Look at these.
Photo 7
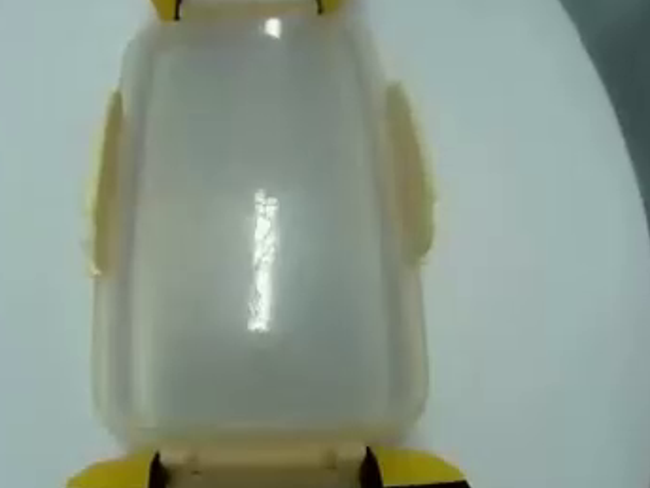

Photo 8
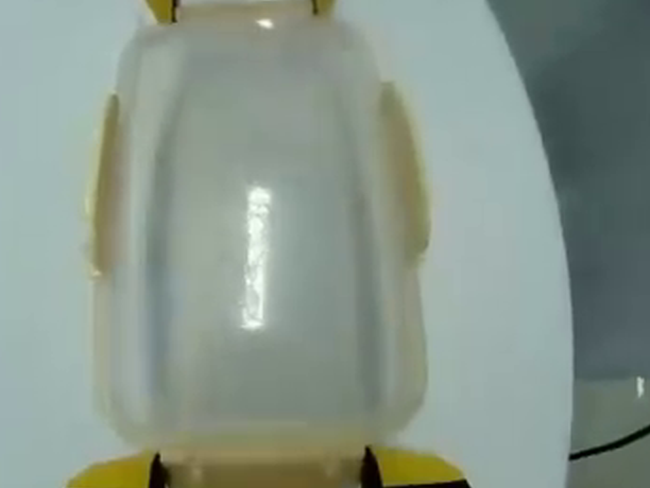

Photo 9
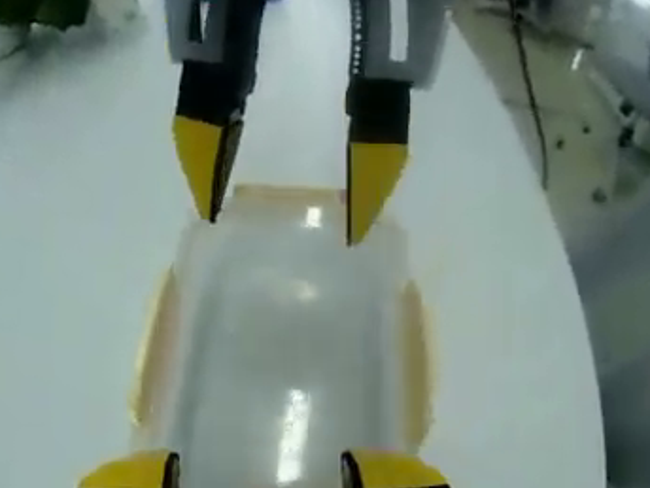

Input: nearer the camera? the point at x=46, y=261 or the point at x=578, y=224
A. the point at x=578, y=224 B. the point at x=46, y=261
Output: B
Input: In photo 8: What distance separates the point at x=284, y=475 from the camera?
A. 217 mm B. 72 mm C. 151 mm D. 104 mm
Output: D
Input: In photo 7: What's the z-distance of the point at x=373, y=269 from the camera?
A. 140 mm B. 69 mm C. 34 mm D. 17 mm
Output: A
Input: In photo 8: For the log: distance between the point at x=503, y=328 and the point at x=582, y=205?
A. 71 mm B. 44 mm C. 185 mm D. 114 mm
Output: D
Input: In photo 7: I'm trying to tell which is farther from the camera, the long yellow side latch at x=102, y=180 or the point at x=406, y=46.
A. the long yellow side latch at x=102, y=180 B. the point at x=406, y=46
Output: B
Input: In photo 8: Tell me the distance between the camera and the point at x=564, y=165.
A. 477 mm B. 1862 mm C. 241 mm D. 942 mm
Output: C
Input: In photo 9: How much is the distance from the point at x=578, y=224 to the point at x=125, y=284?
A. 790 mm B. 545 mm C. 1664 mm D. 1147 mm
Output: C
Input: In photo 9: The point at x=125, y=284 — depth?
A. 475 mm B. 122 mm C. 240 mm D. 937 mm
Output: C
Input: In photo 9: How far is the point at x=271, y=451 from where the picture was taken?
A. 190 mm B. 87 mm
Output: A
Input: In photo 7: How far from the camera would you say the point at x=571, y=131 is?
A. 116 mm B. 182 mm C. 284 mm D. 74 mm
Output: B
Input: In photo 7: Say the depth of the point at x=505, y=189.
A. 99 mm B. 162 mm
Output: B
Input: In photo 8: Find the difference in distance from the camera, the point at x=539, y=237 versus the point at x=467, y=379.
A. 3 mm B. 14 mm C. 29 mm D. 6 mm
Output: C
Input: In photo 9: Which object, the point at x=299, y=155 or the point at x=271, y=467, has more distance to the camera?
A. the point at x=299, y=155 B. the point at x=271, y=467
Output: A
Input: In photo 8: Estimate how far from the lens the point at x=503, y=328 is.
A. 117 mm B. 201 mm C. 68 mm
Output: B
